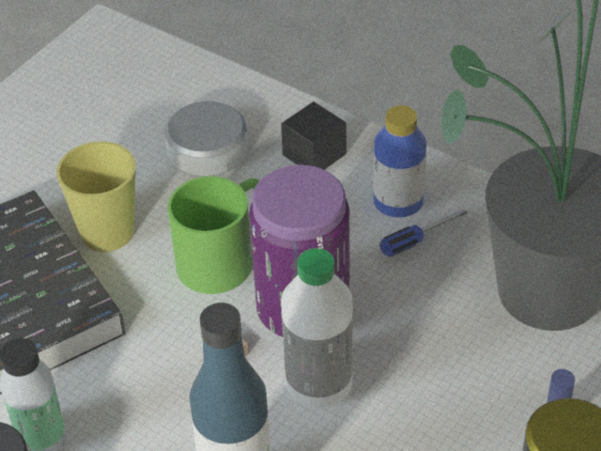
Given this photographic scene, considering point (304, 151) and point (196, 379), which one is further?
point (304, 151)

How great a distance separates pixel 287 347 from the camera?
121.8 centimetres

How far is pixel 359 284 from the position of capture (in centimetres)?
135.6

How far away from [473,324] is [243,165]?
1.015 feet

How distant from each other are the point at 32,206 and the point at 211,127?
0.664ft

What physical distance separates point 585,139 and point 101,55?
43.58 inches

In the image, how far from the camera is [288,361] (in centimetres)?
123.2

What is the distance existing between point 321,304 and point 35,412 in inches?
10.01

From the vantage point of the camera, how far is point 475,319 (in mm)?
1322

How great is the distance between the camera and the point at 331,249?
1226 mm

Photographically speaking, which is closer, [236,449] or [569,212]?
[236,449]

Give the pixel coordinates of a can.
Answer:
(206, 138)

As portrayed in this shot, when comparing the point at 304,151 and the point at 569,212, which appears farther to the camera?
the point at 304,151

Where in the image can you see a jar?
(294, 228)

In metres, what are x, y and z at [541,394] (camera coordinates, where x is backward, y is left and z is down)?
(-1.261, -0.214, 0.150)

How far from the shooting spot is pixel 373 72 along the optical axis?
257.7cm

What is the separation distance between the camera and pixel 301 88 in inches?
100.48

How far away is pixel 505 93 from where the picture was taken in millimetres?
2530

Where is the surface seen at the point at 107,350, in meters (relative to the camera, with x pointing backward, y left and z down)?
(-1.307, 0.178, 0.116)
